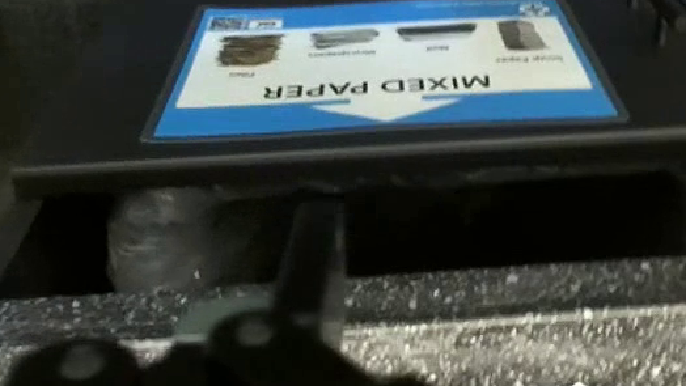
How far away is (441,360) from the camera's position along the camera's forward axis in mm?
403

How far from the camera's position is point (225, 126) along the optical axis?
23.22 inches

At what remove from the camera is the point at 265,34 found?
28.17 inches

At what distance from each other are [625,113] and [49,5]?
0.869 meters

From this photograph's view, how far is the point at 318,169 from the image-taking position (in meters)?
0.561

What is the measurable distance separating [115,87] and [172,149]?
10.5 cm

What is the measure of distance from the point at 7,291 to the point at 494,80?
31.3 centimetres

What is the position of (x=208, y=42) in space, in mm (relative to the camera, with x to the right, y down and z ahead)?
(-98, -111, 707)

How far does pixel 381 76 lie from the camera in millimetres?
636

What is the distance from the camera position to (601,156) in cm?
55.2

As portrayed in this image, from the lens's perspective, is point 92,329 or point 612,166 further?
point 612,166

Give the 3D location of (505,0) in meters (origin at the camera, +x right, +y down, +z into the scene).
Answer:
(0.129, -0.152, 0.741)

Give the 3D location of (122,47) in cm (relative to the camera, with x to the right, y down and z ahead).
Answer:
(-15.9, -10.7, 70.7)

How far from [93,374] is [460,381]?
12.39 inches

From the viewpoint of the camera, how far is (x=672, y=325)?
39.3 cm

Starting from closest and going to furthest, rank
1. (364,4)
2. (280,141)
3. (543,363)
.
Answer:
(543,363) < (280,141) < (364,4)

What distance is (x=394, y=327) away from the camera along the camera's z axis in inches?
15.54

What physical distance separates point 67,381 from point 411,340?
0.298m

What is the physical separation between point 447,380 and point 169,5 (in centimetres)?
47.4

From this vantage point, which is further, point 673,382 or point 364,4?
point 364,4

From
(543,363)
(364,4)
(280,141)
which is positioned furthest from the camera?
(364,4)

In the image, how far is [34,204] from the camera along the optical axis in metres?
0.567
